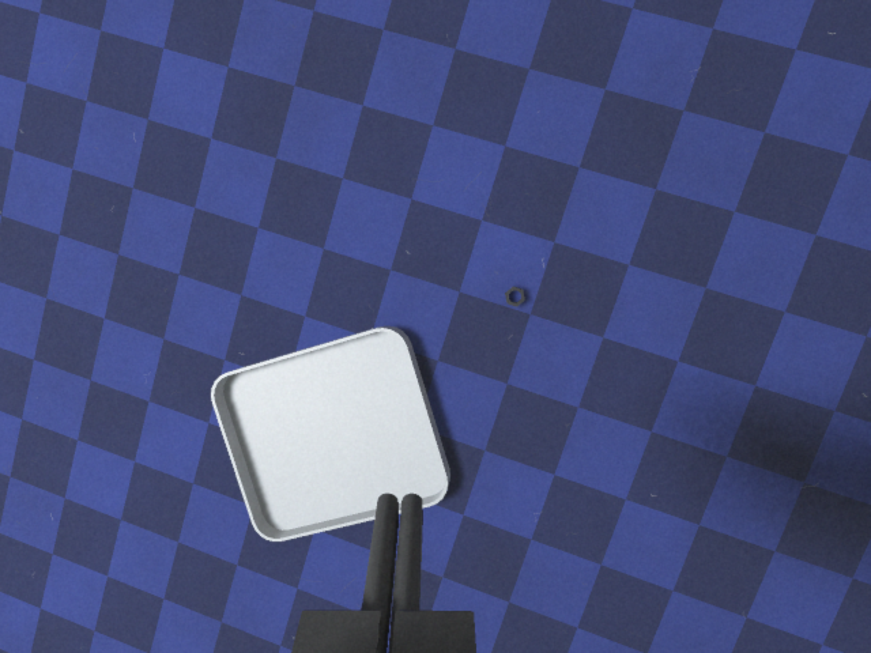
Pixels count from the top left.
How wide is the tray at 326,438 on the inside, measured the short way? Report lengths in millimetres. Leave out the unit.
98
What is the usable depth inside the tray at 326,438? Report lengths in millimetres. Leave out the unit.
11
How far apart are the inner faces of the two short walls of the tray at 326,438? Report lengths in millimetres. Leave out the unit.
115
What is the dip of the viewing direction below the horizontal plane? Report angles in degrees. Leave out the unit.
80
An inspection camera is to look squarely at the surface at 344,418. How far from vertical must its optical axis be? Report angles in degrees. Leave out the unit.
0
